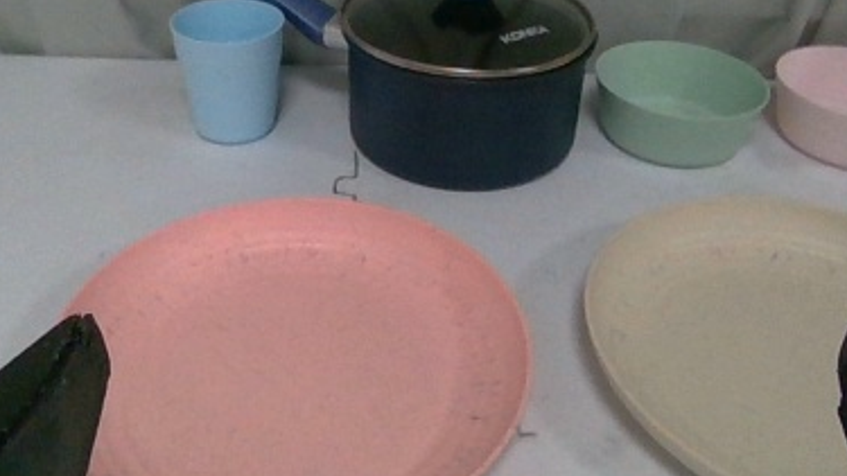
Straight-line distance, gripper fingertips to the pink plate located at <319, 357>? about 362mm
